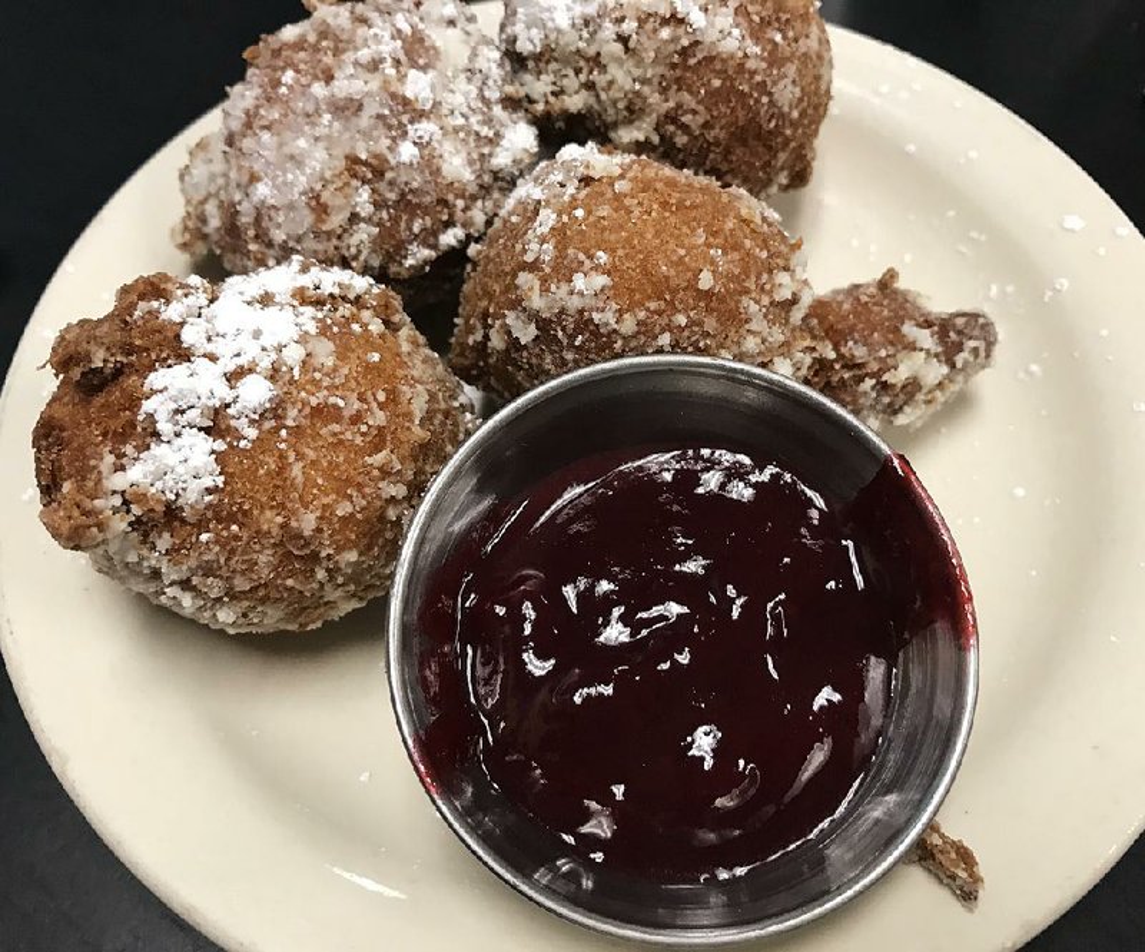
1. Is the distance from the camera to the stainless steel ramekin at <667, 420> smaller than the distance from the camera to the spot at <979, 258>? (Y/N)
Y
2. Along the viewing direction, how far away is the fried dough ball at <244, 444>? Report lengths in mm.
~191 mm
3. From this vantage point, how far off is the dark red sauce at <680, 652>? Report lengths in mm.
~181 mm
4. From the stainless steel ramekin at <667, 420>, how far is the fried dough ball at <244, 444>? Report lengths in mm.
~49 mm
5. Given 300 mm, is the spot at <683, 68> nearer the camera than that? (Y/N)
Y
